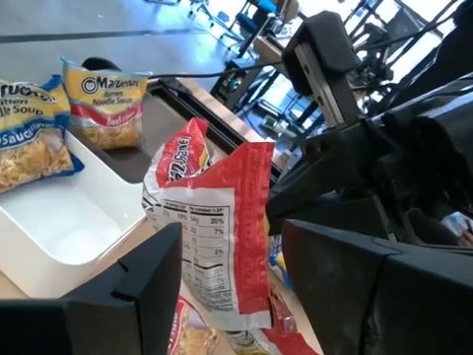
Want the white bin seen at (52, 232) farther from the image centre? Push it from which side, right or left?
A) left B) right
B)
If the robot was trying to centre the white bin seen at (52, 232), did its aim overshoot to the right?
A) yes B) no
A)
